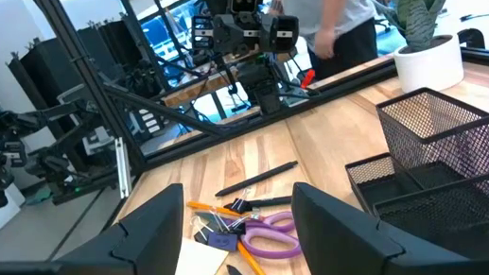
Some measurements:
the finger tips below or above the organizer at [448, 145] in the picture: below
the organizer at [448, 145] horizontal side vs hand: right
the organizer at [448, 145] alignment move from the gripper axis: right 18.6 cm and down 3.1 cm
